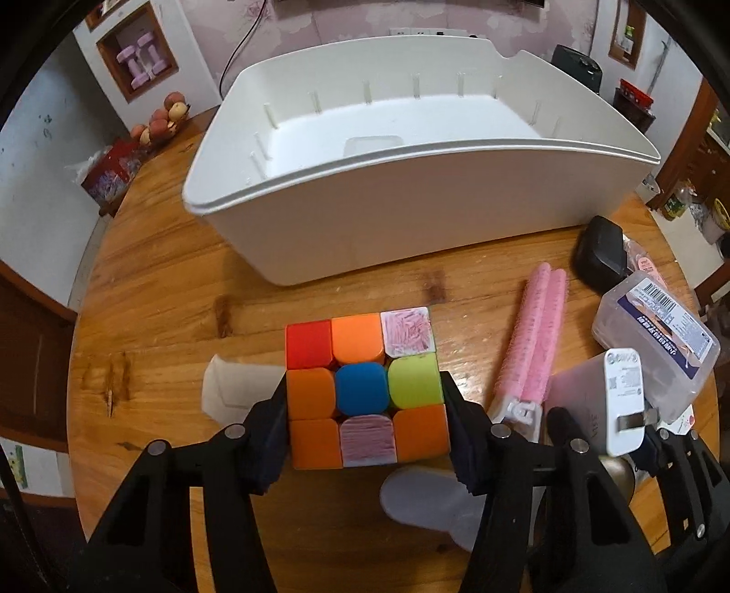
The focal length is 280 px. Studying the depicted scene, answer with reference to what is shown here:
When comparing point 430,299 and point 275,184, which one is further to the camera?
point 430,299

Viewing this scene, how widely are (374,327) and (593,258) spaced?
155mm

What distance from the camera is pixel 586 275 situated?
146 mm

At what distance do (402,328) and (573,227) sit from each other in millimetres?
182

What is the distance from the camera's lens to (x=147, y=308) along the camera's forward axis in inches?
7.09

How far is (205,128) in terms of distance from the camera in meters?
0.680

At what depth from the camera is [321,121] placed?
0.254 metres

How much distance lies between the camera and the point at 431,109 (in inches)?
9.77

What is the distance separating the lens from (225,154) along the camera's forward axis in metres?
0.137

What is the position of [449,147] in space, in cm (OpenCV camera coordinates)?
(3.2, -6.0, 9.1)

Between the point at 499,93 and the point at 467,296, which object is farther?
the point at 499,93

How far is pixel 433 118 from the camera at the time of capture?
239mm

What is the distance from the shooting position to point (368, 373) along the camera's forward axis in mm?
90

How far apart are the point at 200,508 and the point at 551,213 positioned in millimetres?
291

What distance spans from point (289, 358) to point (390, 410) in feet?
0.128

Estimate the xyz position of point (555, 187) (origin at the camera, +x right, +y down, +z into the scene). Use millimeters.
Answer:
(106, -65, 120)

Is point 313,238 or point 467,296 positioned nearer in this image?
point 313,238
